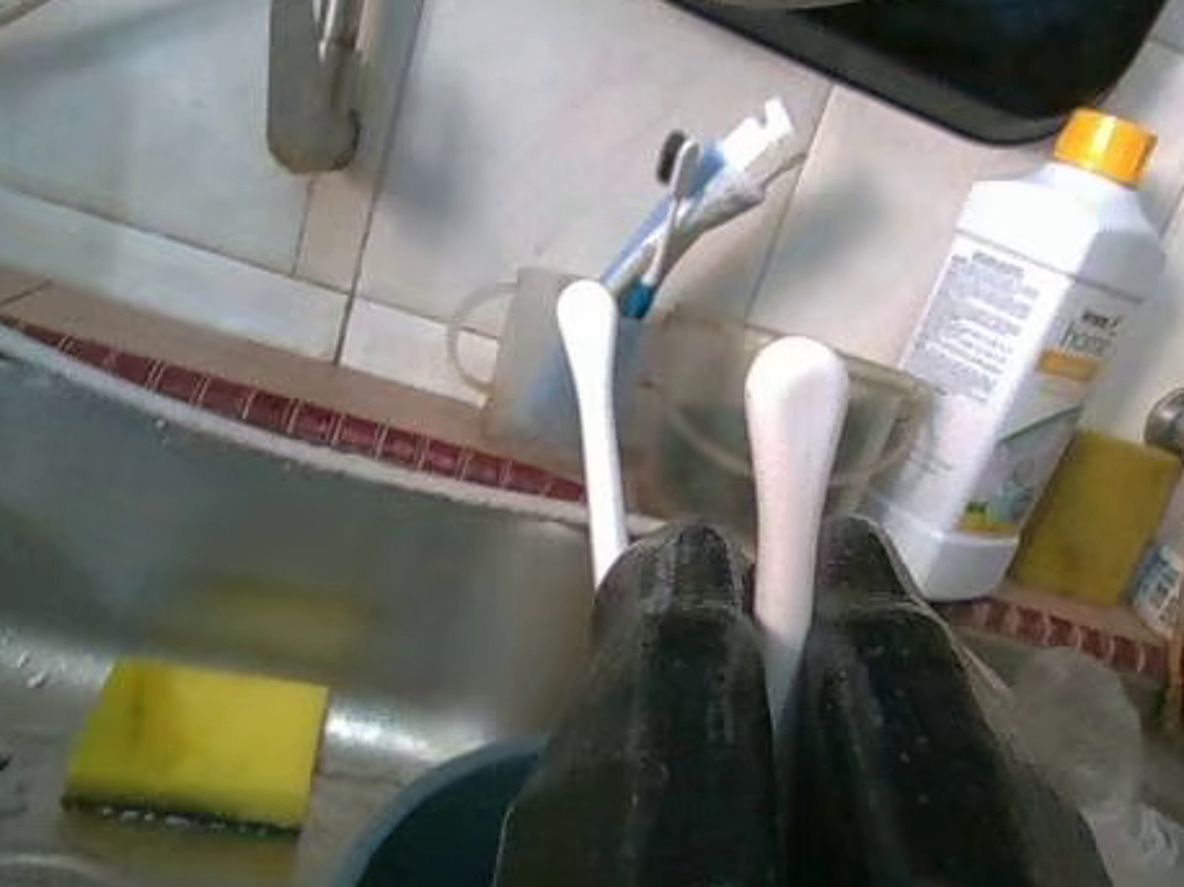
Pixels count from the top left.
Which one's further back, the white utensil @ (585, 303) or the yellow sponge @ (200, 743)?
yellow sponge
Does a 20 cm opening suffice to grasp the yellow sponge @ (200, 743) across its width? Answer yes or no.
Yes
